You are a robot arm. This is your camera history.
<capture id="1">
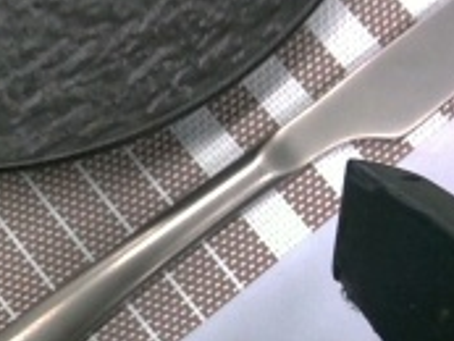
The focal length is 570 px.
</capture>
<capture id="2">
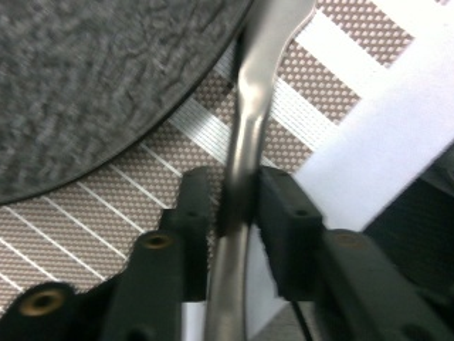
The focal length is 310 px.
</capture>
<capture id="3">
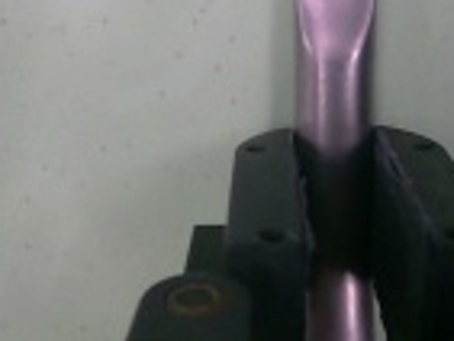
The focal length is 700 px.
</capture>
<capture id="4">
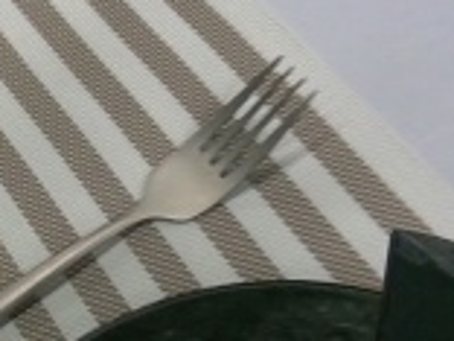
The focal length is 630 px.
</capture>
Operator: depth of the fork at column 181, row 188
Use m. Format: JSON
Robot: {"value_m": 0.215}
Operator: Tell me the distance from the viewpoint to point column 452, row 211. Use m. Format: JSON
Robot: {"value_m": 0.215}
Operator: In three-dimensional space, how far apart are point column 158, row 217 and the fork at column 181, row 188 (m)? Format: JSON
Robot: {"value_m": 0.013}
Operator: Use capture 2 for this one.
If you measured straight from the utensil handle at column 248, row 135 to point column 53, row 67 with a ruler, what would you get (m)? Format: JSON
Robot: {"value_m": 0.061}
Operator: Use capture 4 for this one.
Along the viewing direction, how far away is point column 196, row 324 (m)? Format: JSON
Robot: {"value_m": 0.176}
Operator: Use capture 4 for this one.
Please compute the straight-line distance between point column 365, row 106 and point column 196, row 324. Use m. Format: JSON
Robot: {"value_m": 0.100}
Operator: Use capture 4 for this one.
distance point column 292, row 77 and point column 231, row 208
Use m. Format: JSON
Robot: {"value_m": 0.054}
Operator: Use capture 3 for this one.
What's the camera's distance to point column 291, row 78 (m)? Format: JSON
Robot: {"value_m": 0.096}
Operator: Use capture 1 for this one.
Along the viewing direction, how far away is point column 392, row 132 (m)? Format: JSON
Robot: {"value_m": 0.159}
